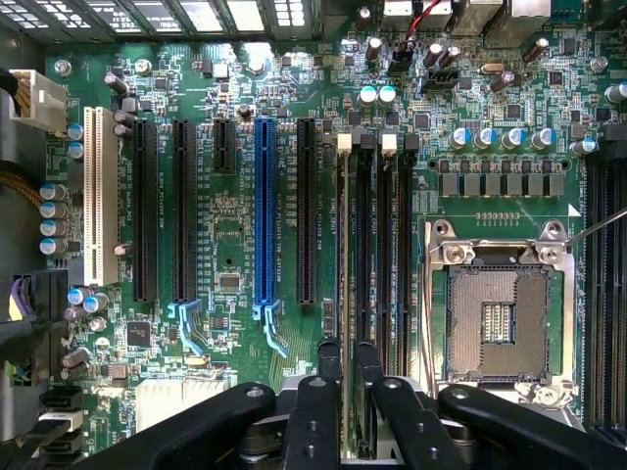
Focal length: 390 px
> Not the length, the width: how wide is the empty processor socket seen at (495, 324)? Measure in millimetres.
48
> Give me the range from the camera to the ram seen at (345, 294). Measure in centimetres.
19.1
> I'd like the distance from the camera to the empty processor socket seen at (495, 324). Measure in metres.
0.191
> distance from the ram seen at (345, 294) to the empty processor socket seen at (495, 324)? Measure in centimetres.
7.7
